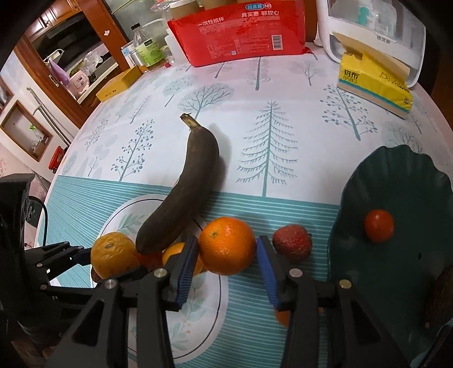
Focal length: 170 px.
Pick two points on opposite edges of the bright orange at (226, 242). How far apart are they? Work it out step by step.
Real size ≈ 4.3 cm
Endpoints: (225, 216), (229, 275)
Size in pixels = √((229 - 225)² + (275 - 216)²) = 59 px
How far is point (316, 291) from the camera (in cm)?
6.4
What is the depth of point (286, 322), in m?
0.087
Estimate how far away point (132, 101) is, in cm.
34.6
